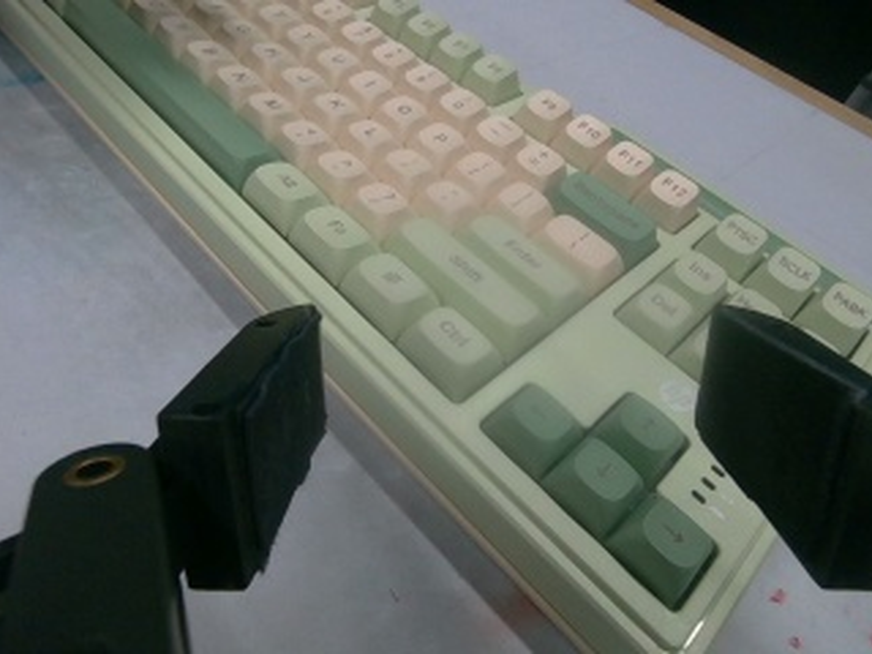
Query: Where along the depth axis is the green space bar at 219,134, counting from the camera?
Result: Roughly 18.0 centimetres.
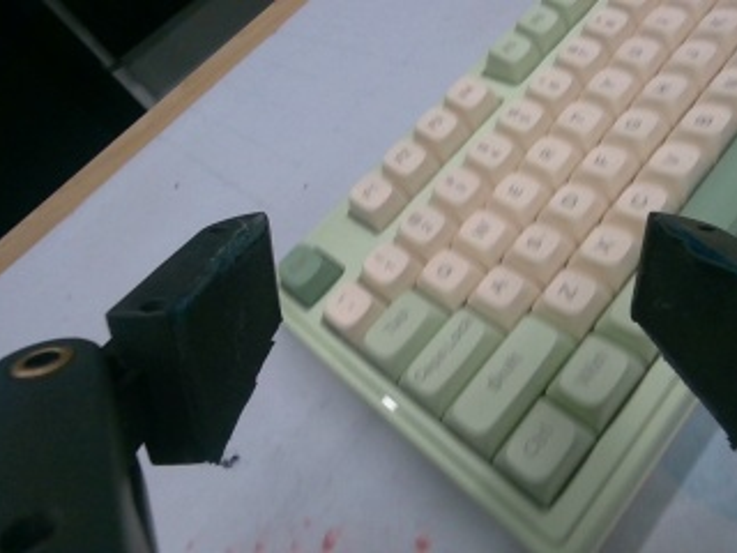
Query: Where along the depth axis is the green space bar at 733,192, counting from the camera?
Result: Roughly 14.7 centimetres.
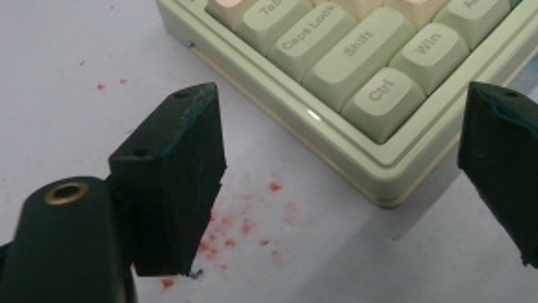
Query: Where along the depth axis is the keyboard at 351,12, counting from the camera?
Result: Roughly 14.8 centimetres.
